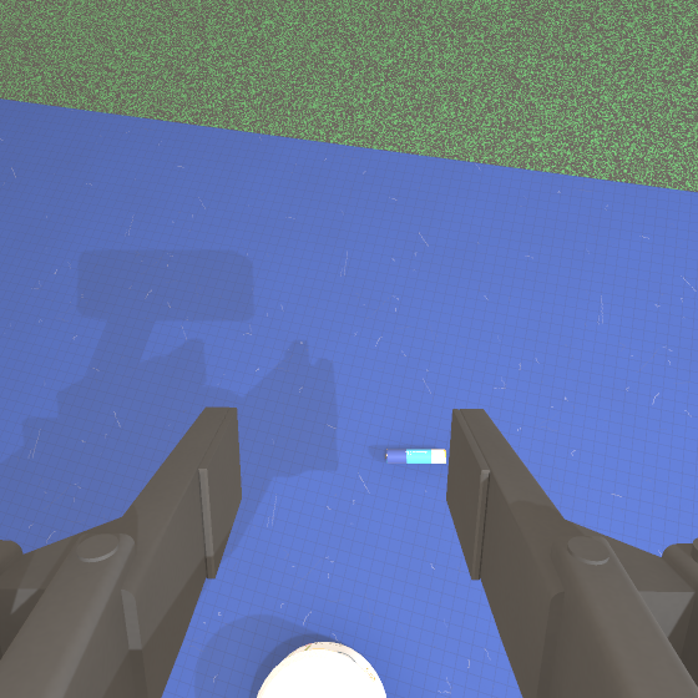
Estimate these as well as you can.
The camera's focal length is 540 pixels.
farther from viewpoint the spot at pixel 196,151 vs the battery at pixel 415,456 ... the spot at pixel 196,151
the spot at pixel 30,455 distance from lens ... 448 millimeters
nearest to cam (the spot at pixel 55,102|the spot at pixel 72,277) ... the spot at pixel 72,277
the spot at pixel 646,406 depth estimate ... 401 millimeters
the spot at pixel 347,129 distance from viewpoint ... 1506 millimeters
